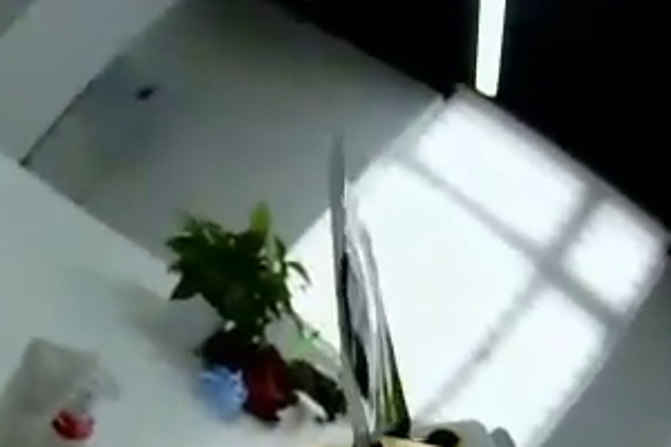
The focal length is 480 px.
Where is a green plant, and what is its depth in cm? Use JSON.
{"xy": [240, 271], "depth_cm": 110.6}
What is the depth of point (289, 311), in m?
1.149
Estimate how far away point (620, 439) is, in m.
2.007
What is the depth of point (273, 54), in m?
3.068
